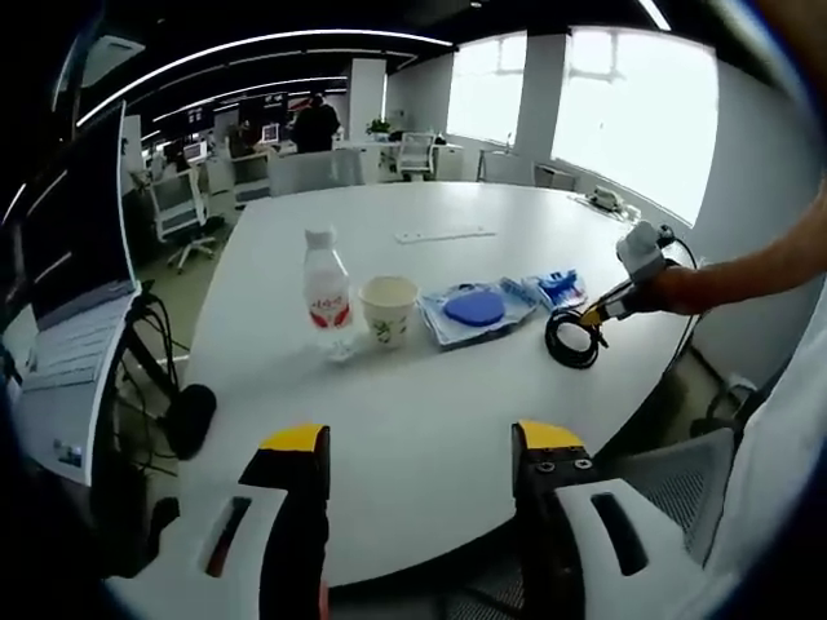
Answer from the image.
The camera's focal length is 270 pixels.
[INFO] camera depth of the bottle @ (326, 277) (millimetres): 268
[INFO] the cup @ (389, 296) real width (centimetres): 6.0
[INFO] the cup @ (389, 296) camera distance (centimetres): 36.7
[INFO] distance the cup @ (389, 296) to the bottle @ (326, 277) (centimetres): 11.4
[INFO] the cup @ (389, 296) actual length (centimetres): 8.6
